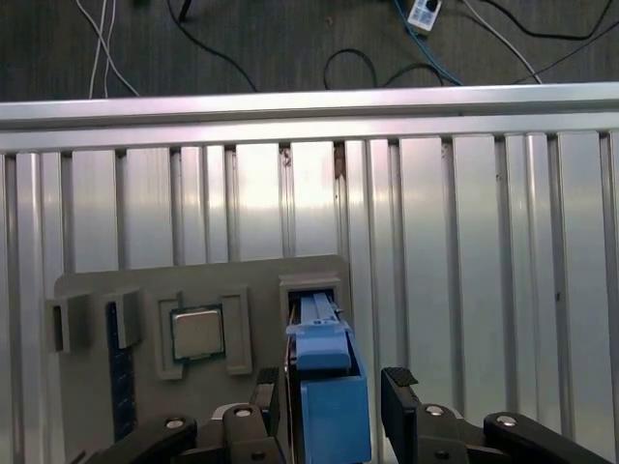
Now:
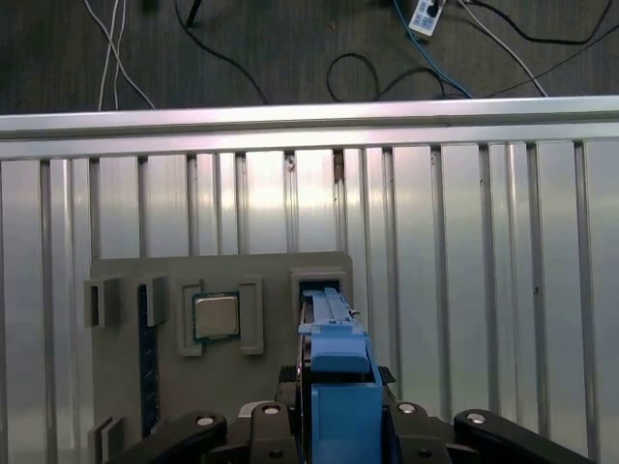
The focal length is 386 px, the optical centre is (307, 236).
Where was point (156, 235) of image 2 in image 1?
[136, 238]
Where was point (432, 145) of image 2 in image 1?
[443, 136]
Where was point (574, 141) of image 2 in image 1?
[600, 132]
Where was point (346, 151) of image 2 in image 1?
[348, 143]
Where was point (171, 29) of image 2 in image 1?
[163, 24]
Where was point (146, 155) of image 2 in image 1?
[125, 148]
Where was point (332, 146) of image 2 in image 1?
[332, 138]
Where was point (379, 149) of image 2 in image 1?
[384, 141]
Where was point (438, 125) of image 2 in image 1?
[449, 114]
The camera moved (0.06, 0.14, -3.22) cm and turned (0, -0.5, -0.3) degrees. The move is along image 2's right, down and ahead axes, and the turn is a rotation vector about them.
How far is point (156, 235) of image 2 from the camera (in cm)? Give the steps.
Same point in image 1: (136, 238)
Lens distortion: small
Without the rotation = (136, 238) rotated by (0, 0.5, 0.3) degrees = (140, 237)
Parallax in x = 140 − 156 = -16 px
Pixels from centre = 140 − 307 = -167 px
Depth = (focal length × move right − pixels from centre × move ahead) ÷ parallax = (386 × 0.06 − (-167) × (-3.22)) ÷ (-16) = (23.16 − 537.74) ÷ (-16) = -514.58 ÷ (-16) = 32.2 cm
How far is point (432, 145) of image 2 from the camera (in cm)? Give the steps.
Same point in image 1: (443, 136)
Lens distortion: small
Without the rotation = (443, 136) rotated by (0, 0.5, 0.3) degrees = (447, 136)
Parallax in x = 447 − 432 = 15 px
Pixels from centre = 447 − 307 = 140 px
Depth = (focal length × move right − pixels from centre × move ahead) ÷ parallax = (386 × 0.06 − 140 × (-3.22)) ÷ 15 = (23.16 − (-450.8)) ÷ 15 = 473.96 ÷ 15 = 31.6 cm
